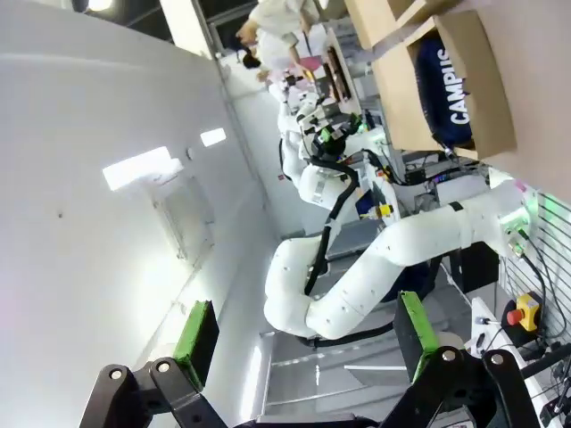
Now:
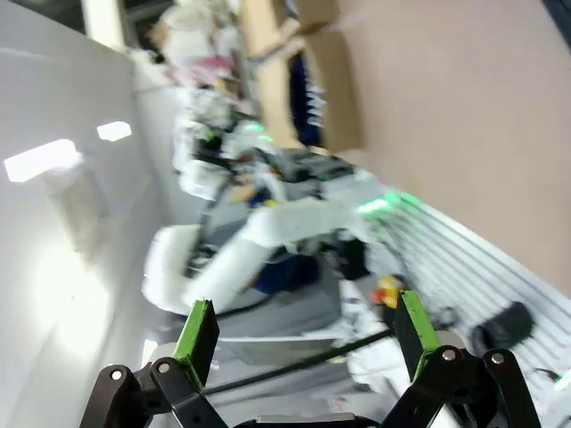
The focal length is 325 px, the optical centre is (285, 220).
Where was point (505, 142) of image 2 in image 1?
out of view
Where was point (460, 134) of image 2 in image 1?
out of view
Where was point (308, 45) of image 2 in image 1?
[440, 25]
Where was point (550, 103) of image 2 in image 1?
out of view
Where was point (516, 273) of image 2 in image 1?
out of view
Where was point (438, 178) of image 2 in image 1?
out of view
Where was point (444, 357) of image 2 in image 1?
on the gripper
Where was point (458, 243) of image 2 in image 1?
out of view
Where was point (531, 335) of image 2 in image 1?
out of view
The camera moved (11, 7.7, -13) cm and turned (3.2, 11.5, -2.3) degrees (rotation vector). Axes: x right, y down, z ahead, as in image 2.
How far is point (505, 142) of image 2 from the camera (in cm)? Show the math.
In image 1: out of view, so can't triangulate
Depth ~ 27.8 cm
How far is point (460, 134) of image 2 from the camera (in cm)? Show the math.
In image 1: out of view, so can't triangulate
Depth ~ 34.6 cm
